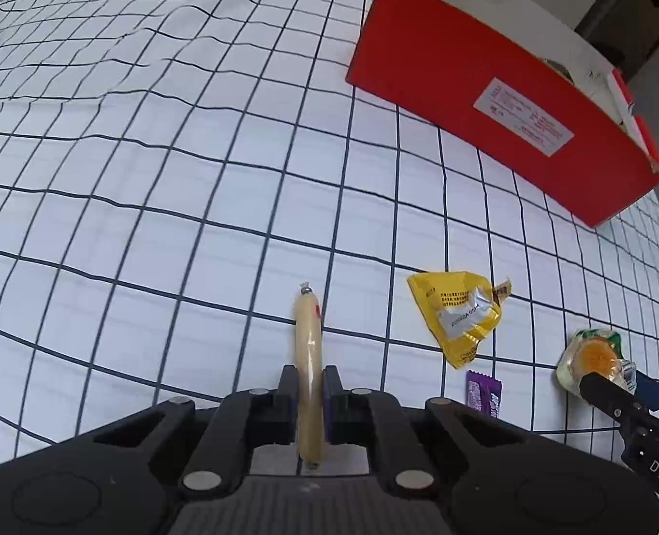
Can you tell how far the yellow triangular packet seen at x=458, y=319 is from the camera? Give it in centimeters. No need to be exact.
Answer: 18cm from the camera.
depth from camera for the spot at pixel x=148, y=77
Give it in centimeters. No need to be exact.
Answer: The camera is 23cm from the spot at pixel x=148, y=77.
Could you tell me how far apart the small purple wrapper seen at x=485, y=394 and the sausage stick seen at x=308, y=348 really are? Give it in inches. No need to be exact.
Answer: My estimate is 5in.
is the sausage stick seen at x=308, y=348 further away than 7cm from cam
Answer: yes
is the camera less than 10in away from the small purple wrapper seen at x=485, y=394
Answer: yes
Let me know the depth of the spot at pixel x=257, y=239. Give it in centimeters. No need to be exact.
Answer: 20cm.
